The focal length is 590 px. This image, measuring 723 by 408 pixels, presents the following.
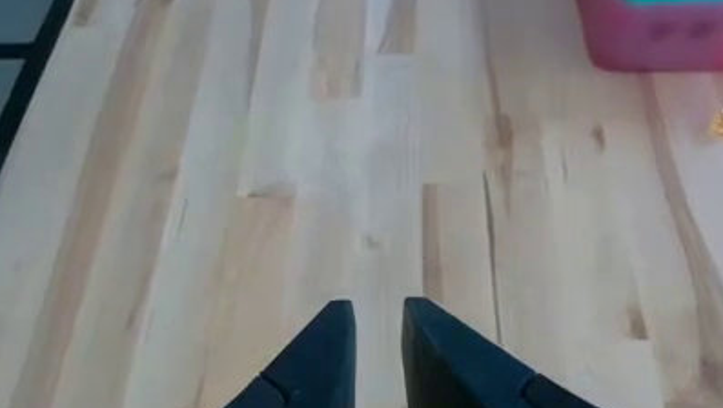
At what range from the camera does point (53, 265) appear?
1.288 feet

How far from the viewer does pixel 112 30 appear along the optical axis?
1.716 ft

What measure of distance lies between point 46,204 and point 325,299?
21.9cm

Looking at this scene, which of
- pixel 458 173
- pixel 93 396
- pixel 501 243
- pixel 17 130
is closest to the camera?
pixel 93 396

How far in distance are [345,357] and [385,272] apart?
0.304 m

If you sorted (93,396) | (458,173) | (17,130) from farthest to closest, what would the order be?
(17,130), (458,173), (93,396)

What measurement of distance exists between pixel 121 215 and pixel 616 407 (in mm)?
339

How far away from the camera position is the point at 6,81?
1.668m

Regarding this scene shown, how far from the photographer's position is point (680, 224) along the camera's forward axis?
1.299ft

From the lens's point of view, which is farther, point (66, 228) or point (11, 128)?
point (11, 128)

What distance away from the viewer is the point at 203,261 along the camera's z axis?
391 mm

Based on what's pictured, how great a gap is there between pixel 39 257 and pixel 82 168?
0.252 feet

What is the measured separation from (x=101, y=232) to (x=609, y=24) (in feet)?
1.287

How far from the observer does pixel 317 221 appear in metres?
0.406

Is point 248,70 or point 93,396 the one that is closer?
point 93,396

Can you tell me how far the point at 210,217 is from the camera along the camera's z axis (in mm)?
410

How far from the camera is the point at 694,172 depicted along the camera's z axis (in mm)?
419

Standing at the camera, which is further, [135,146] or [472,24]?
[472,24]

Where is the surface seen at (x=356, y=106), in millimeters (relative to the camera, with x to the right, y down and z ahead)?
(-5, -75, 463)

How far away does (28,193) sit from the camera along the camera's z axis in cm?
42.5

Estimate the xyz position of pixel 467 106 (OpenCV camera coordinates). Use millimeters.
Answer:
(79, -73, 459)

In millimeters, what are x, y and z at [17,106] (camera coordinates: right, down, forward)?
(-283, -80, 476)

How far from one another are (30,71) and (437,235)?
374mm
